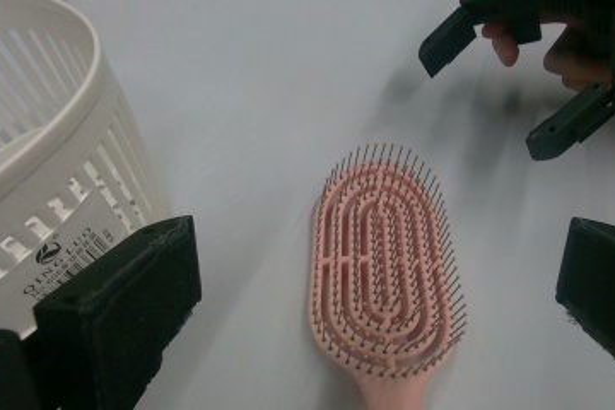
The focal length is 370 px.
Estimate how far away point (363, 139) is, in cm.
26.2
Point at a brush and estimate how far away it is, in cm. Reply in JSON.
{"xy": [385, 275], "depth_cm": 18.7}
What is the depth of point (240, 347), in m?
0.174
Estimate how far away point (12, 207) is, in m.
0.102
